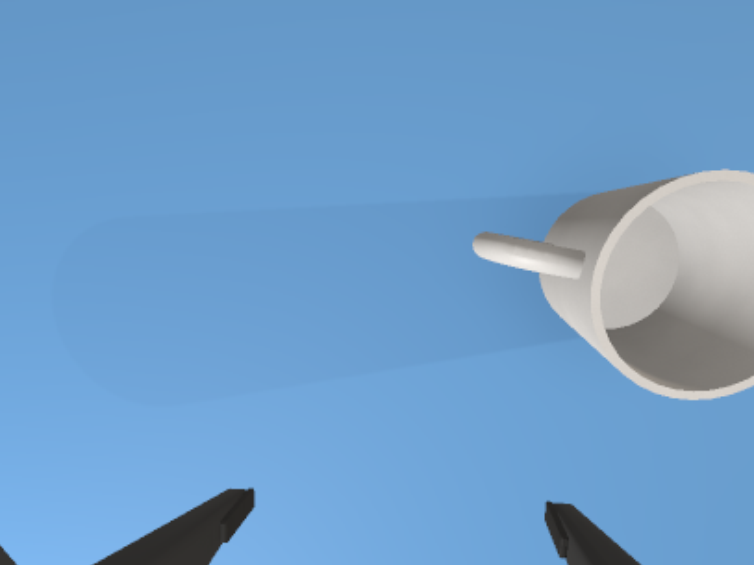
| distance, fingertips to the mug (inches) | 6.9 |
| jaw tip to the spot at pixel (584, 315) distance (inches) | 3.4 |
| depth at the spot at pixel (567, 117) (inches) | 8.9 |
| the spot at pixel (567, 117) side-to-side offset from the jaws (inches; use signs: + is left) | -2.9 |
